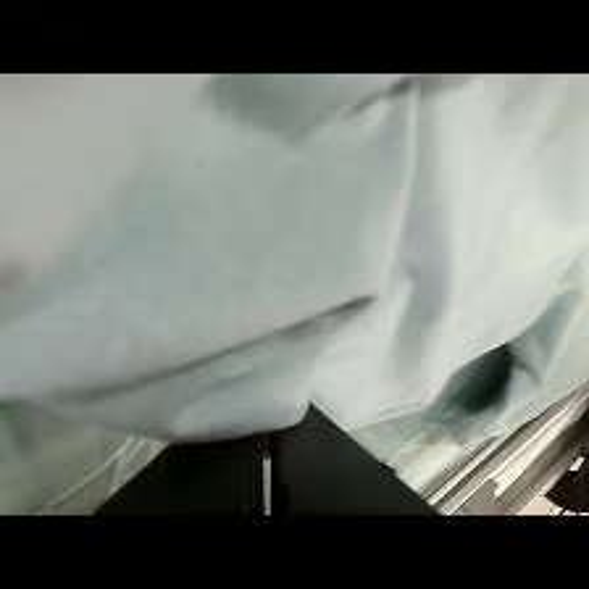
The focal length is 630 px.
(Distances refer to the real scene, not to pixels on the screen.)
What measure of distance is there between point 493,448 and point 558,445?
0.172 m

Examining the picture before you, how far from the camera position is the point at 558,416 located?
1.415 feet

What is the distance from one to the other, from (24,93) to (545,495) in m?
0.553

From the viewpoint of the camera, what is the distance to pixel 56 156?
4.29 inches

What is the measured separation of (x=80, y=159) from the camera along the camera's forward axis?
0.112m

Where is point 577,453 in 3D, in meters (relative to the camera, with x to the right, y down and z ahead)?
(0.261, 0.128, 0.544)

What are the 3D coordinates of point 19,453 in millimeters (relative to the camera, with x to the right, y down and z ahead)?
(-56, 33, 140)

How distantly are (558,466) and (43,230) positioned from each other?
52.6 centimetres

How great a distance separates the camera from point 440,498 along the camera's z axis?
0.358 meters

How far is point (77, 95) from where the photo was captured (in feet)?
0.347

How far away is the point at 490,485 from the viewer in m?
0.368

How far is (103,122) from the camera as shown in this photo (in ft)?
0.365

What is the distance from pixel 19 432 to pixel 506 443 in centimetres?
32.5

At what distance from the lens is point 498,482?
0.378 m

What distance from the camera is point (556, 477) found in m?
0.538

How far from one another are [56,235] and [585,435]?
0.538 metres

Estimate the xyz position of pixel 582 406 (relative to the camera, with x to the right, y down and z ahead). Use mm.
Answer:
(243, 80, 499)
